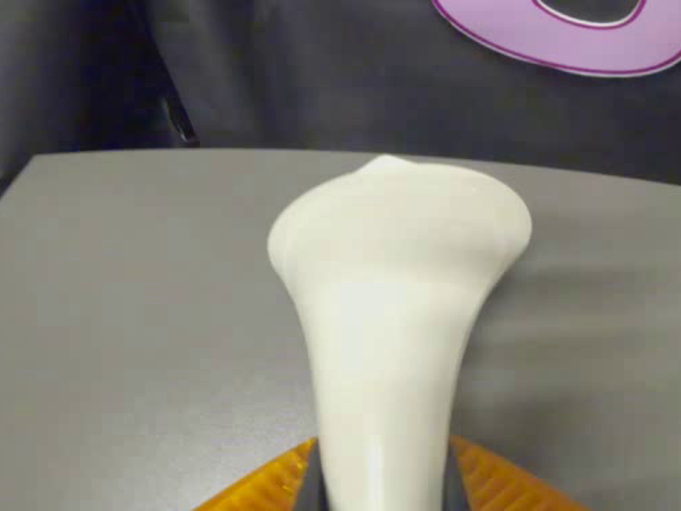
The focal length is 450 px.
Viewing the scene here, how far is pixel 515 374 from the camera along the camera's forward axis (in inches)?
6.68

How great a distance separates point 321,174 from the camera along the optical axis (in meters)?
0.261

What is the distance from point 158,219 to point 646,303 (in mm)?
280

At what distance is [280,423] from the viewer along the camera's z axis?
17.2 cm

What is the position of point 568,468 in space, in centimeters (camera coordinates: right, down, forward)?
(8.9, 9.8, 14.2)

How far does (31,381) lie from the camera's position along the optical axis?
196 millimetres

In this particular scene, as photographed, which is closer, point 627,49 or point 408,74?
point 627,49

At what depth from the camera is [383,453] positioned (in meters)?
0.122

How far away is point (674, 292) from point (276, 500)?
0.214 meters

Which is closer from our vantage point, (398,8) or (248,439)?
(248,439)

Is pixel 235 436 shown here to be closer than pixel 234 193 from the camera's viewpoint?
Yes

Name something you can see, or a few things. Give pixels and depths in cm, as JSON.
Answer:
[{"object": "grey table", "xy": [99, 332], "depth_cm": 21.3}, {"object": "white garment steamer", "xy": [385, 359], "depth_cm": 14.1}]

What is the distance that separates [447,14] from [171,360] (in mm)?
426

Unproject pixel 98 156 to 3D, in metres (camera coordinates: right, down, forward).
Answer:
(-0.196, -0.090, 0.313)

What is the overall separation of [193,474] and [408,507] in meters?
0.100

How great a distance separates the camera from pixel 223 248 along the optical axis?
23.8 centimetres

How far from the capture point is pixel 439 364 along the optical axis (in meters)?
0.143

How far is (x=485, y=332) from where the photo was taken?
18.4 cm
